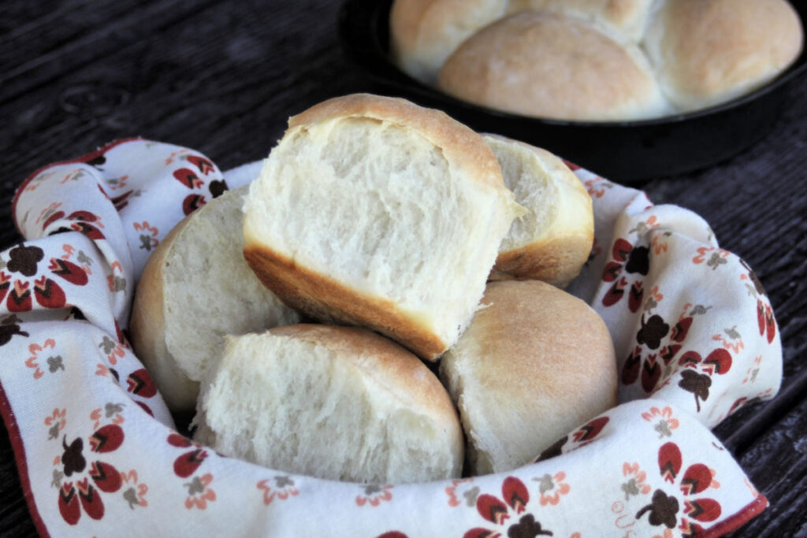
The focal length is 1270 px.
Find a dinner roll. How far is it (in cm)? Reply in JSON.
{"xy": [379, 217], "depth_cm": 37.2}
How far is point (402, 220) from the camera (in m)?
0.370
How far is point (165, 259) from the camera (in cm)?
39.4
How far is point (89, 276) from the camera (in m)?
0.389
